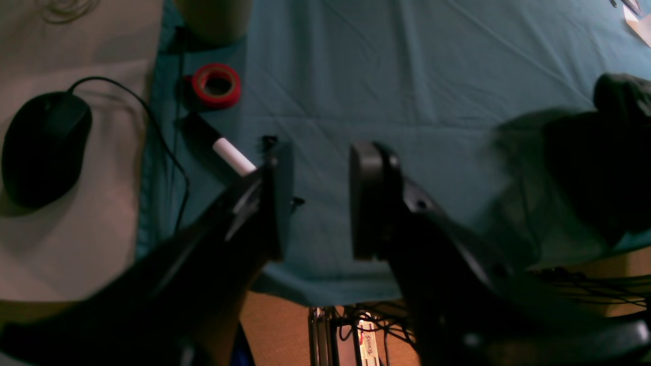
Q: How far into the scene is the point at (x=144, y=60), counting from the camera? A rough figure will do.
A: 30 centimetres
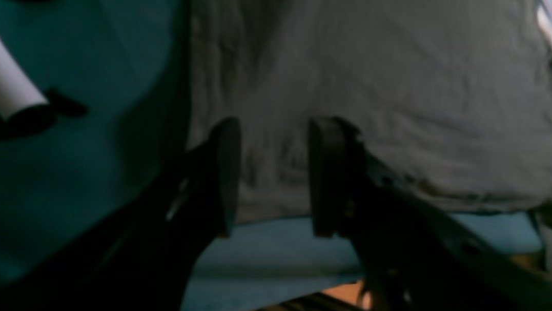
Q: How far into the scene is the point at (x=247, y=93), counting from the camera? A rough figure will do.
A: 19 centimetres
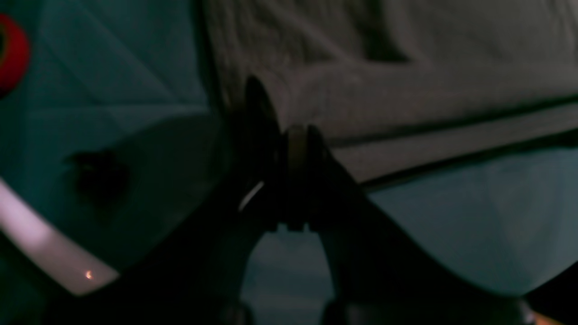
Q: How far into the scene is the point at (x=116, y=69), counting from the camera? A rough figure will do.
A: 13 centimetres
